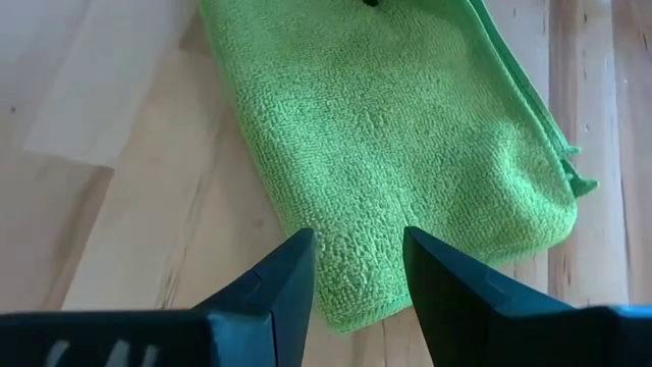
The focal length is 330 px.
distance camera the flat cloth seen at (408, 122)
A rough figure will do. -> 171 mm
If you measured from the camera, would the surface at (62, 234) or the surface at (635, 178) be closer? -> the surface at (62, 234)
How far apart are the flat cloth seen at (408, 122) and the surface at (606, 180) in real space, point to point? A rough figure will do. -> 126 mm
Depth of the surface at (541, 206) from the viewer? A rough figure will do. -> 157 mm
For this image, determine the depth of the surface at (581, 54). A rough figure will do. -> 211 mm
